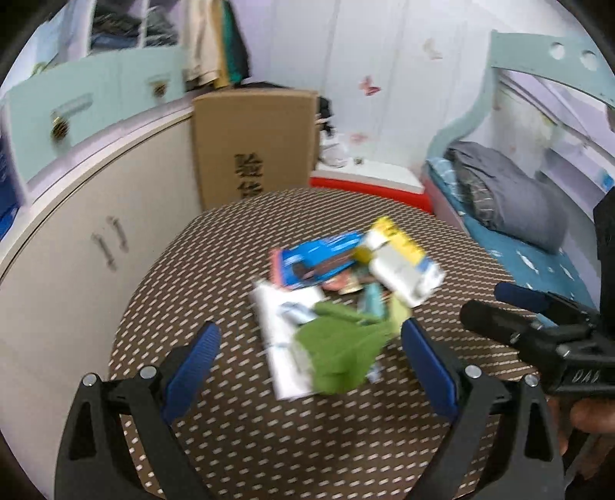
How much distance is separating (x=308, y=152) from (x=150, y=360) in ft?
2.615

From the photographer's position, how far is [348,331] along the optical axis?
0.585 feet

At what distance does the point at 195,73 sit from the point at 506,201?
1.533 metres

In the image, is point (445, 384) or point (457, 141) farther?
point (457, 141)

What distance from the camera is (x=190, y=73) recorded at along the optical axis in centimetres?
64.1

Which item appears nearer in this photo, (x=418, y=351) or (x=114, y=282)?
(x=418, y=351)

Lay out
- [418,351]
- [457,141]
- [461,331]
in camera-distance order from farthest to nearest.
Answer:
[457,141], [461,331], [418,351]

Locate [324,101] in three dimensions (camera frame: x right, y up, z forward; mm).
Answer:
(85, 865, 1115)

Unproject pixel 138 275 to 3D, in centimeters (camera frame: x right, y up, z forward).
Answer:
(-52.1, -6.0, 58.1)

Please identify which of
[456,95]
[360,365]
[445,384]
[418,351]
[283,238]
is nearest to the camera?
[445,384]

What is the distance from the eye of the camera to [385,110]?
1218mm

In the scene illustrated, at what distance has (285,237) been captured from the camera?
0.309m

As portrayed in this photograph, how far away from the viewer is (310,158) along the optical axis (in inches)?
32.15

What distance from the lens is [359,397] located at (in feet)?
0.561

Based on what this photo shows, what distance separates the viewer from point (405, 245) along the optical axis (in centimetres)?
22.8

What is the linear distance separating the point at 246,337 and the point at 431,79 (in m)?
1.645

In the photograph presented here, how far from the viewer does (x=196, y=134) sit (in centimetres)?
72.4

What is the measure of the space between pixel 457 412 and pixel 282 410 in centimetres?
14.7

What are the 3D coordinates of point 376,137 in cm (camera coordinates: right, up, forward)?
(44.0, 77.3, 135.8)

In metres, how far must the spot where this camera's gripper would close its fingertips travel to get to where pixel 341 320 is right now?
0.066

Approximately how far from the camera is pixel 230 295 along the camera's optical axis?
23.4 centimetres

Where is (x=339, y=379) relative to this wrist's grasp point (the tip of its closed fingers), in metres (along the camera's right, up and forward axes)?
(0.023, -0.057, 0.028)

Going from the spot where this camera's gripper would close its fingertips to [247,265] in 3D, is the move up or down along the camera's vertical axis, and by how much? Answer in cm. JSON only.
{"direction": "up", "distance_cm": 2.4}

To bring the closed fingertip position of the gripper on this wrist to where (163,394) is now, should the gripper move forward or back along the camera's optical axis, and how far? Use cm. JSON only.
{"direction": "back", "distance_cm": 7.3}

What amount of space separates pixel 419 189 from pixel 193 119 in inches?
48.17

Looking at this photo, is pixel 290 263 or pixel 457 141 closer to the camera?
pixel 290 263

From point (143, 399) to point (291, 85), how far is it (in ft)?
5.054
